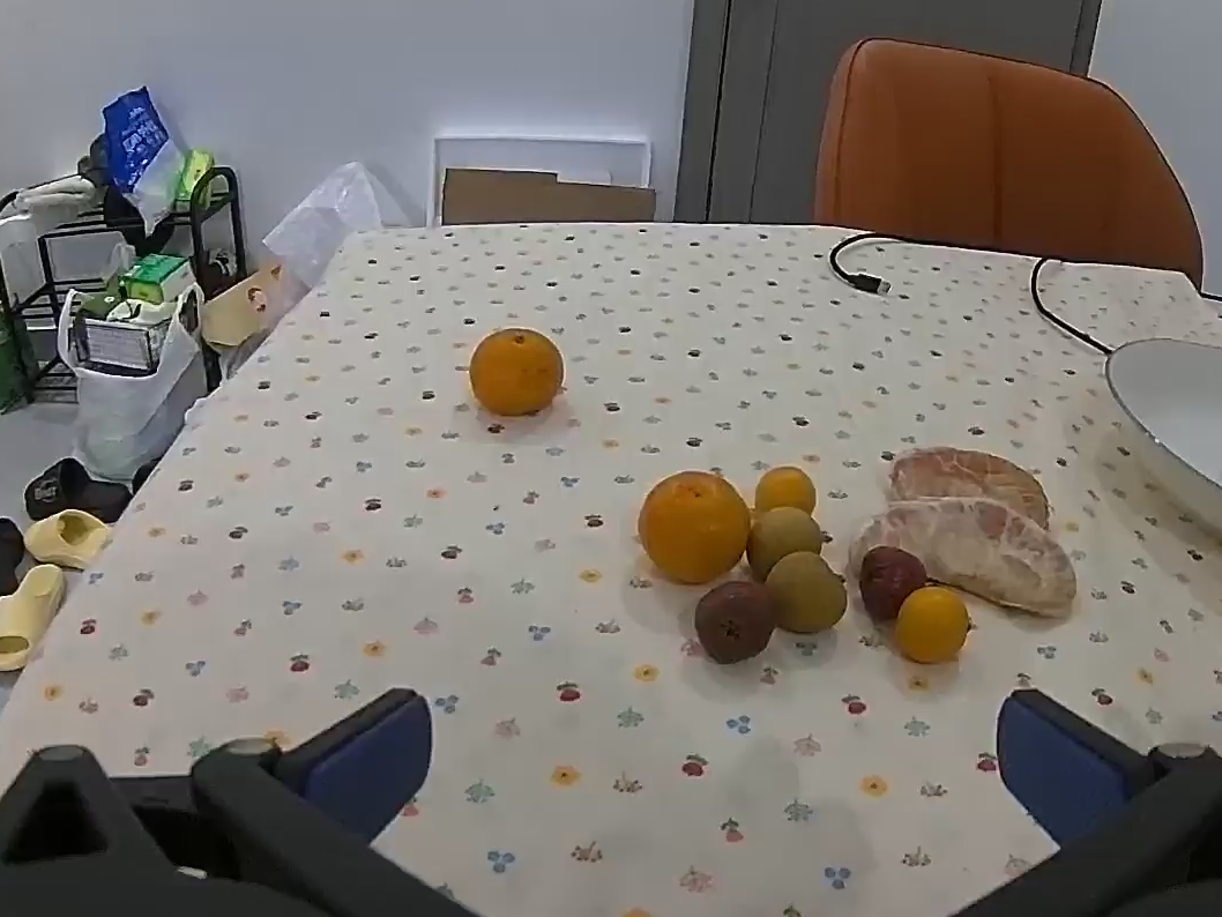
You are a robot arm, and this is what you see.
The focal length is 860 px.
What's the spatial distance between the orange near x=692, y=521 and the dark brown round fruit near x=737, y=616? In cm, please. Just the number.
3.9
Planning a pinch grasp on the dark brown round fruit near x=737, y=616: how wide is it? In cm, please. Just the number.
2.6
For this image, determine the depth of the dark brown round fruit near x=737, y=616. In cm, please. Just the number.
26.6
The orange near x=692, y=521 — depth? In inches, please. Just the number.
11.4
